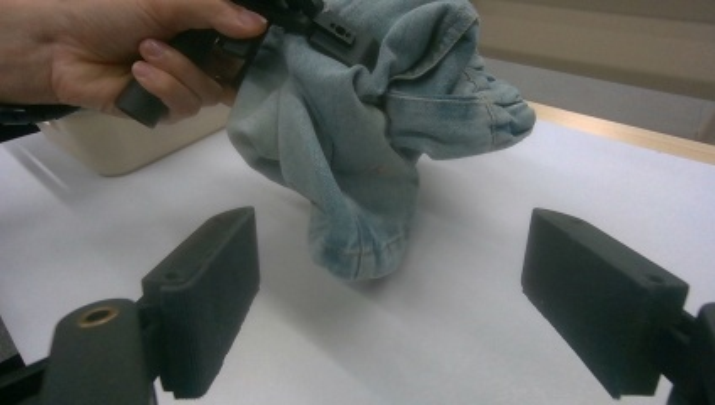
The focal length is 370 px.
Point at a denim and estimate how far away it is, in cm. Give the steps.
Pixel: (363, 144)
Edge pixels: (284, 184), (476, 47)
Span in the image = √((476 - 284)² + (184 - 47)²) = 236 px
Actual span ≈ 13.2 cm
Depth = focal length · actual span / span in the image = 370 · 13.2 / 236 = 20.7 cm
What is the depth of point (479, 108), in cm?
20.8
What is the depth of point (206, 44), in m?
0.217
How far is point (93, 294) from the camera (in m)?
0.277
